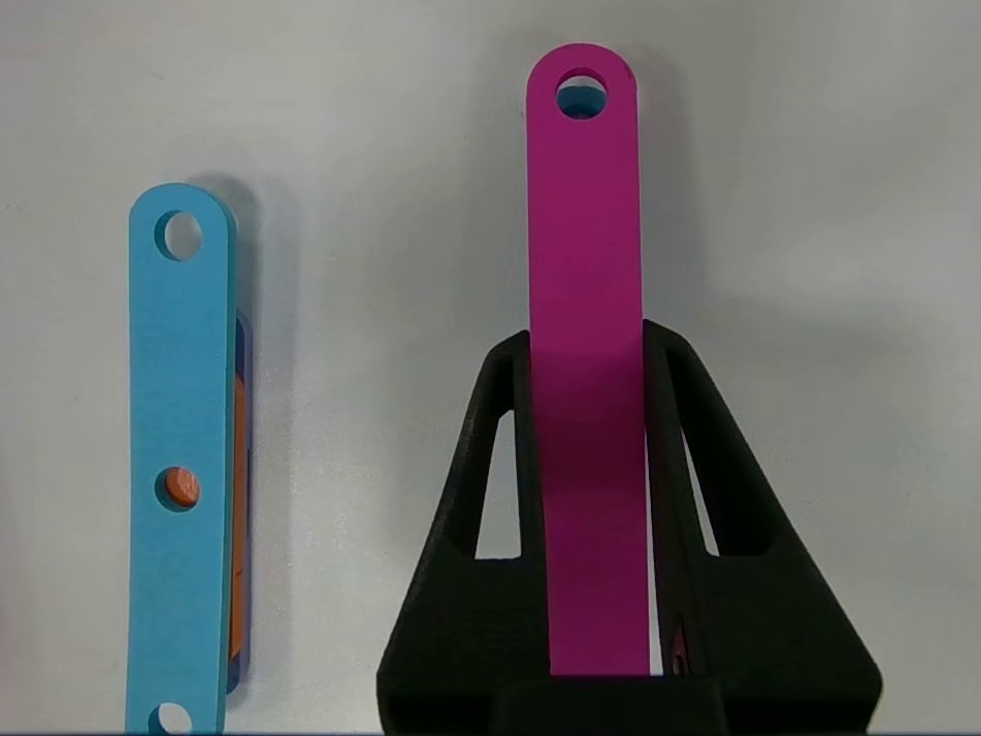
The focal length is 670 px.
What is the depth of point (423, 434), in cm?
14.0
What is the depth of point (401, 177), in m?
0.135
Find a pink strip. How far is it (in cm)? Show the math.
Location: (584, 206)
Edge pixels: (531, 361), (643, 358)
Span in pixels = √((643 - 531)² + (361 - 358)²) = 112 px
True span ≈ 2.0 cm
Distance = focal length · true span / span in pixels = 670 · 2.0 / 112 = 12.0 cm
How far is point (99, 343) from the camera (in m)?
0.143
